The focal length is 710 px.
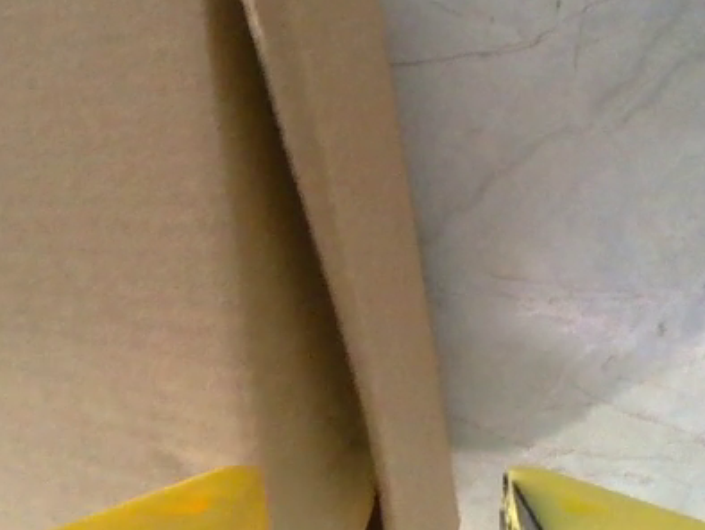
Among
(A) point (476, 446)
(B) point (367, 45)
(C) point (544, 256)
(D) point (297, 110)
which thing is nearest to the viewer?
(D) point (297, 110)

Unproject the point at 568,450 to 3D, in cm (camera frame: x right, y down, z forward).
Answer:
(5.1, 4.4, 16.6)

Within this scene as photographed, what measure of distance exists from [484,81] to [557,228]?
0.03m

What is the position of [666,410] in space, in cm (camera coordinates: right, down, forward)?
(6.8, 3.2, 15.2)

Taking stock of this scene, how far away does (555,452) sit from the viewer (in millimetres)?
168

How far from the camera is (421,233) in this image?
0.16 metres

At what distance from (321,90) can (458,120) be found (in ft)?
0.14

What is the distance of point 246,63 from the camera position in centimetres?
10.8

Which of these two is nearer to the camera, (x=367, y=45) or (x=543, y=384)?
(x=367, y=45)

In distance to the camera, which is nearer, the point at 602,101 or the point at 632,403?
the point at 602,101

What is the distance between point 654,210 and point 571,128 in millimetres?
23

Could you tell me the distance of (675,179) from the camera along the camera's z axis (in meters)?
0.13

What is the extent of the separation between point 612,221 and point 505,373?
0.150ft

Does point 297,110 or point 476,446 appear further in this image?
point 476,446

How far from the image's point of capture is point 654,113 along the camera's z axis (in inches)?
5.00

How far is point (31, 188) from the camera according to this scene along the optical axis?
0.14m

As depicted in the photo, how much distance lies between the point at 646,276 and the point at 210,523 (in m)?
0.10

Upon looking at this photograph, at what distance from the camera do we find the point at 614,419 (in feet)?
0.52

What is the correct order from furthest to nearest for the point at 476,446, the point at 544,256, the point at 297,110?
the point at 476,446
the point at 544,256
the point at 297,110

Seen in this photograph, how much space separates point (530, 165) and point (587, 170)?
0.01m

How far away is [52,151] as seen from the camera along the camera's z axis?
129 mm

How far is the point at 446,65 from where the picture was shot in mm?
139

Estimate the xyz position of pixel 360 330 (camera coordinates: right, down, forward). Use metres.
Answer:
(0.001, 0.011, 0.124)
